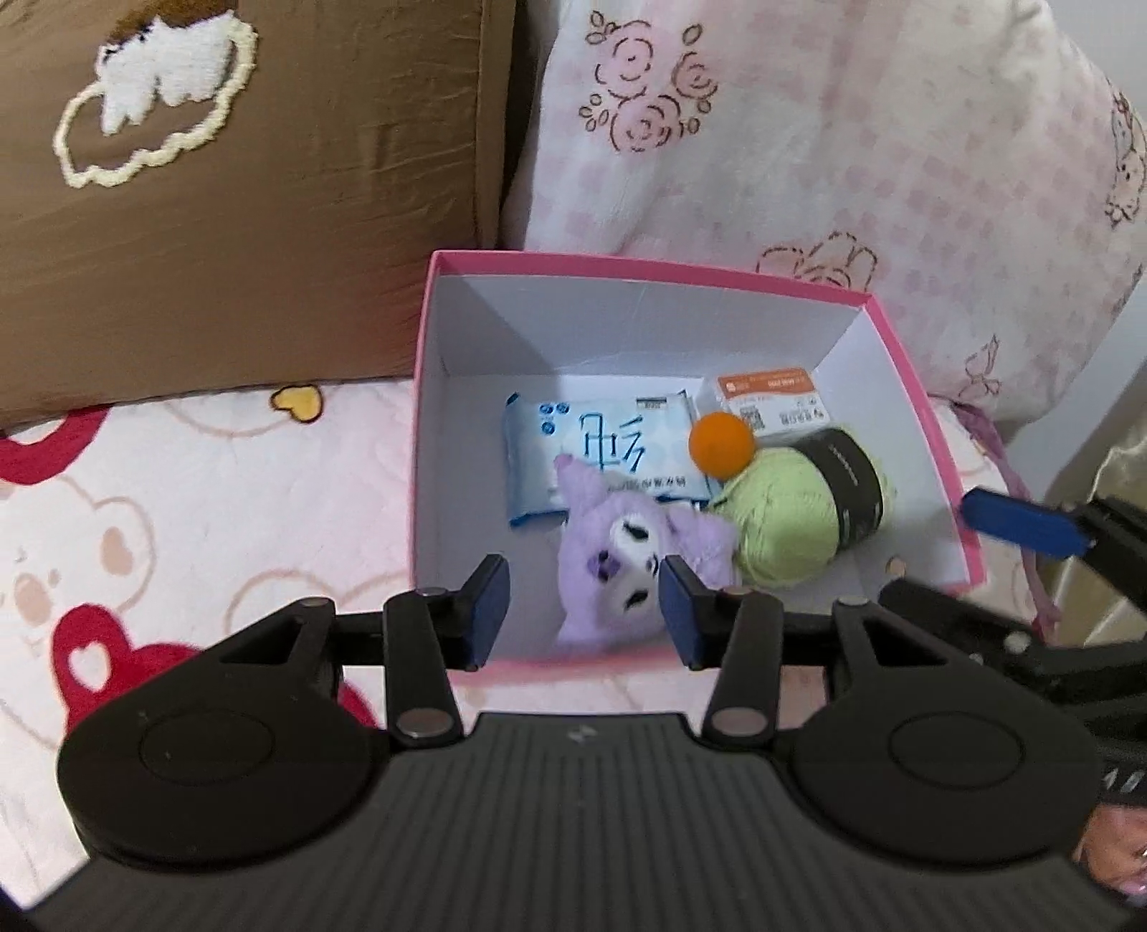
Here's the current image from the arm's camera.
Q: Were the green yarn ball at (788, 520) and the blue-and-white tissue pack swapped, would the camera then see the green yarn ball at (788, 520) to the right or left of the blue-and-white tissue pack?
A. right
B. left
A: B
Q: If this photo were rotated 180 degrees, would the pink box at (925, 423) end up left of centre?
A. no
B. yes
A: B
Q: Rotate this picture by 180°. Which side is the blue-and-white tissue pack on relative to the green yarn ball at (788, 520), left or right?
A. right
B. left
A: A
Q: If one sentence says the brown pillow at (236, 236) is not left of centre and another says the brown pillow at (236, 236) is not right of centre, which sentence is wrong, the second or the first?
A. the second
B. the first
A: B
